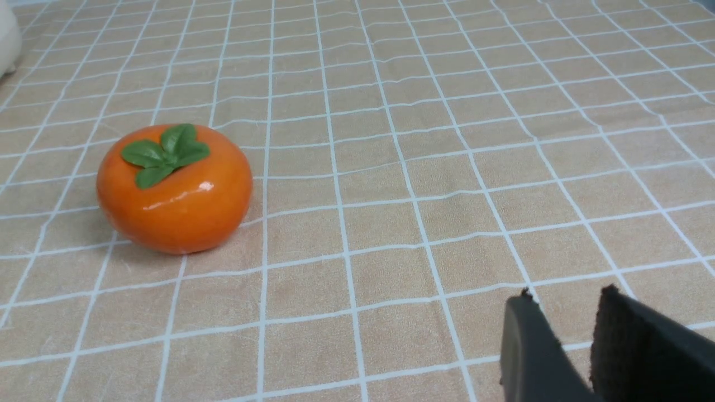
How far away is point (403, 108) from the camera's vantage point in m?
0.415

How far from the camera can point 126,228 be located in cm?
28.0

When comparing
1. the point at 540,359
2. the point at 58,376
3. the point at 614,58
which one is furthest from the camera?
the point at 614,58

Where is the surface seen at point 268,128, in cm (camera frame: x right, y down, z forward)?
(-8.0, -6.6, 40.7)

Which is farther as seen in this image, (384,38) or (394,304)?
(384,38)

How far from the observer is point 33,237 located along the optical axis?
332 mm

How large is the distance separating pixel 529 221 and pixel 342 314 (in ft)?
0.422

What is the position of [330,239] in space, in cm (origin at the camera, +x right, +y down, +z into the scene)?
(-2.3, 1.8, 31.0)

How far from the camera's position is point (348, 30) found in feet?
1.756

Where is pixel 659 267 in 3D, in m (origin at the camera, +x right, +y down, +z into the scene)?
(0.158, 0.031, 0.277)

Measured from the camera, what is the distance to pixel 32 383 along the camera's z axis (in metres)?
0.252

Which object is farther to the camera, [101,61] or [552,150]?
[101,61]

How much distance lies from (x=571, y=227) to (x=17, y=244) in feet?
1.144

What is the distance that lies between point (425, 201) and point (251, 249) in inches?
4.49

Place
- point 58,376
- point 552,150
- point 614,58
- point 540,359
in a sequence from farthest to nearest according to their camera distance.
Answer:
point 614,58 → point 552,150 → point 58,376 → point 540,359

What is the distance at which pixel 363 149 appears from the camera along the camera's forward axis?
0.377 meters

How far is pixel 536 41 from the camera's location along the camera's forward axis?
0.485m

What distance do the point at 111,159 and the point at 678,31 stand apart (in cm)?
49.5

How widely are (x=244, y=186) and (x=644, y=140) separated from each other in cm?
27.7

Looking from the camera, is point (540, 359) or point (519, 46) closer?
point (540, 359)

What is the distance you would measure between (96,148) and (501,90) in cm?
33.1

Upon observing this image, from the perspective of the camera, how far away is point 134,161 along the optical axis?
0.286 metres

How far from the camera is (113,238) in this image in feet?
1.067
